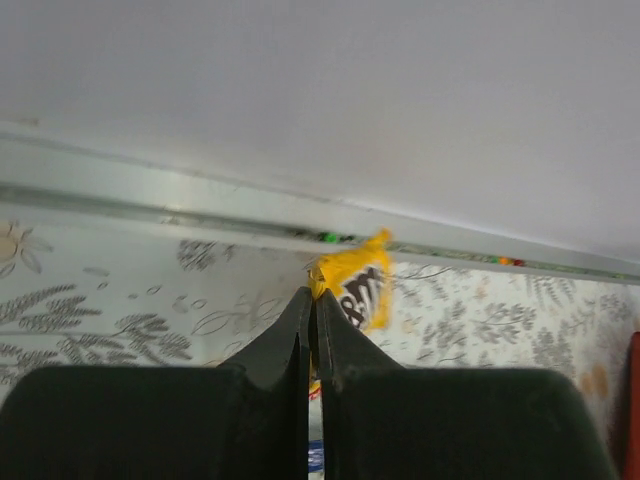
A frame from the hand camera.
nearer the camera, the spot at pixel (58, 39) or the spot at pixel (139, 362)	the spot at pixel (58, 39)
nearer the camera, the spot at pixel (118, 124) or the spot at pixel (482, 216)	the spot at pixel (118, 124)
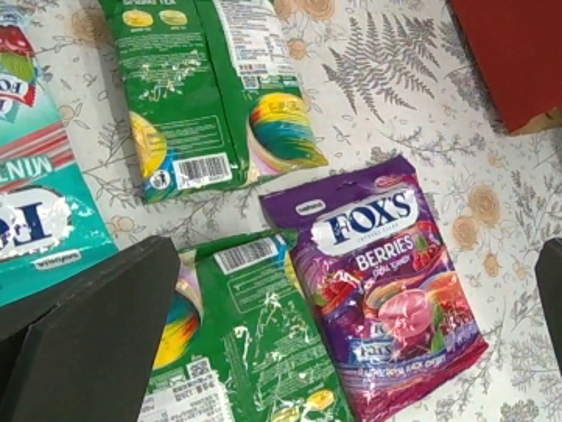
nearer the camera, the spot at pixel (402, 142) or the spot at pixel (112, 144)	the spot at pixel (112, 144)
nearer the camera, the spot at pixel (399, 14) or the spot at pixel (307, 316)	the spot at pixel (307, 316)
